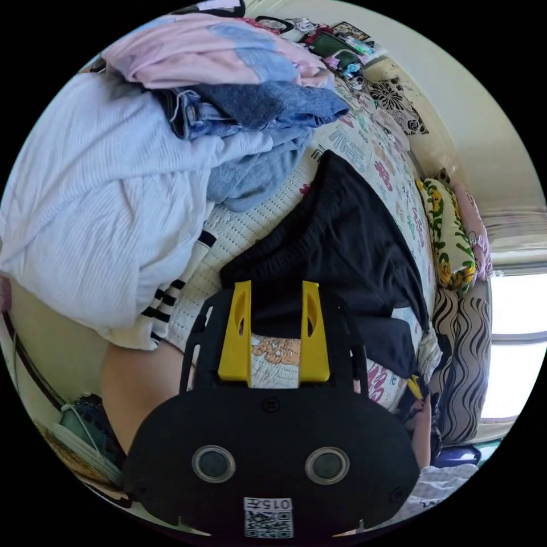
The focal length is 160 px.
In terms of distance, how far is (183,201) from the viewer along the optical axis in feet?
0.33

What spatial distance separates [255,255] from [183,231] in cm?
9.1

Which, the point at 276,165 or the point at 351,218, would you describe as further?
the point at 351,218

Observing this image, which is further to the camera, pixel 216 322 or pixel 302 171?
pixel 302 171

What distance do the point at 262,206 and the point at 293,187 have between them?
0.07m

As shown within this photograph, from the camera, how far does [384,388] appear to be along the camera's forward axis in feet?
1.16

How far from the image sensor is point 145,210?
68 millimetres

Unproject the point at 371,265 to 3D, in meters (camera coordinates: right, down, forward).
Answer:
(0.195, -0.029, 0.292)

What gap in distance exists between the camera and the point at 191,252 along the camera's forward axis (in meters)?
0.14

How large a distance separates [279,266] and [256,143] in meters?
0.14

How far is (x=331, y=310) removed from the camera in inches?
3.62

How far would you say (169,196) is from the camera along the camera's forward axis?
0.284ft

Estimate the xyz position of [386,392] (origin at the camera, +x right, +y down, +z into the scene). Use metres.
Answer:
(0.356, 0.368, 0.362)

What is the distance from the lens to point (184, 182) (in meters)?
0.09

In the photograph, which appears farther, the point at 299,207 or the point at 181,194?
the point at 299,207

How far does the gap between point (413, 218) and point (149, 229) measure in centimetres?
86.3

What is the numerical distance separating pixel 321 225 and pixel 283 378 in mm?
225

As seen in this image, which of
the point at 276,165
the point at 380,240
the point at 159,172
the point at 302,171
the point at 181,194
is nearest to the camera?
the point at 159,172

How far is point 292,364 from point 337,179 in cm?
31.8

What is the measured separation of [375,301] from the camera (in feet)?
0.96

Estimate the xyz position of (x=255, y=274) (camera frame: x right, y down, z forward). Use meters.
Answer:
(-0.024, -0.005, 0.177)

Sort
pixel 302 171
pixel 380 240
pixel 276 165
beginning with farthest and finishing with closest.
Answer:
pixel 380 240, pixel 302 171, pixel 276 165

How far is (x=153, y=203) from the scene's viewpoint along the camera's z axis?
7.4cm
